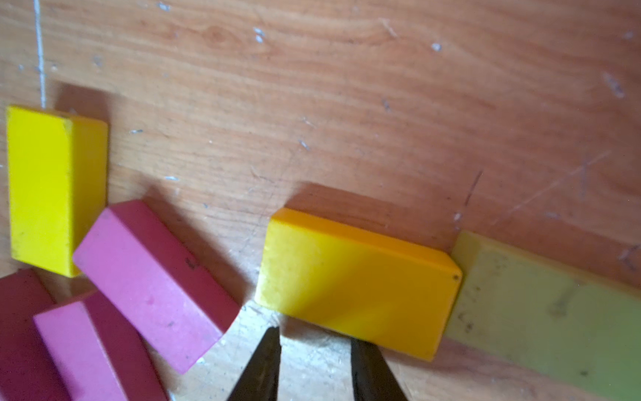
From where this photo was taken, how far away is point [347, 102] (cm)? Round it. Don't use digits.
nine centimetres
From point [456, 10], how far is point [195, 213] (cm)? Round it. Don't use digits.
eleven centimetres
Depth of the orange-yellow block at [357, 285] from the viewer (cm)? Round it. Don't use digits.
eight centimetres
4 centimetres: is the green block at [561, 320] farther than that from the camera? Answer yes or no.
yes
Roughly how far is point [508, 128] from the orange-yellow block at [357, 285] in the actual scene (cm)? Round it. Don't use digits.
seven centimetres
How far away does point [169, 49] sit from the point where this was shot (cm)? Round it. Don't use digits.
nine centimetres
